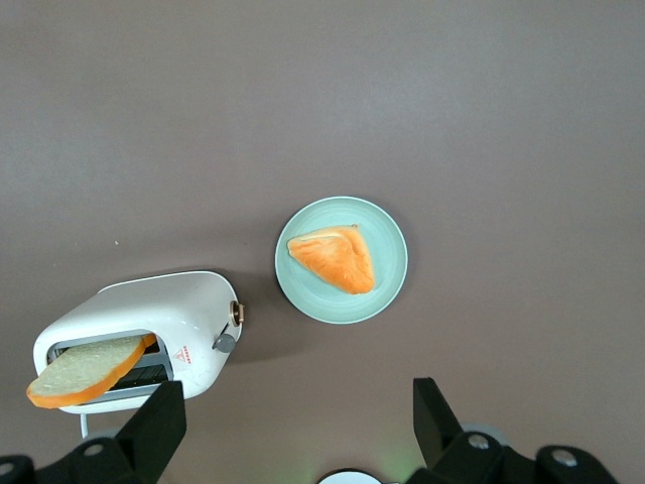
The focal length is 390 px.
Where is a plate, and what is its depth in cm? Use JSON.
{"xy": [316, 297], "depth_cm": 61.7}
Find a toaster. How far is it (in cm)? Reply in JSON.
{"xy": [194, 313], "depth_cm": 47.9}
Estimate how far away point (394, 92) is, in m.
0.559
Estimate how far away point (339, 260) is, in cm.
56.5
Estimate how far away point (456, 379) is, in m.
0.654
